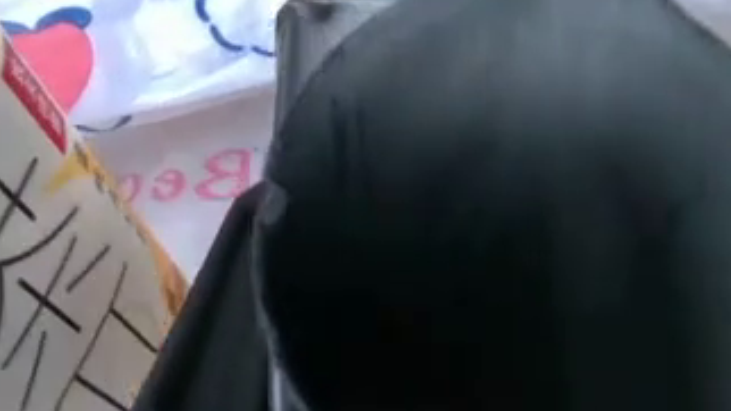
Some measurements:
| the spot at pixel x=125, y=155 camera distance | 0.19 metres |
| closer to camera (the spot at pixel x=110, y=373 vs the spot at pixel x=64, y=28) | The spot at pixel x=110, y=373 |
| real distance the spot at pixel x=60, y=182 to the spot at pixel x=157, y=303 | 0.03 metres |
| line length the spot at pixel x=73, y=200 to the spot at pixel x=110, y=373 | 0.03 metres |
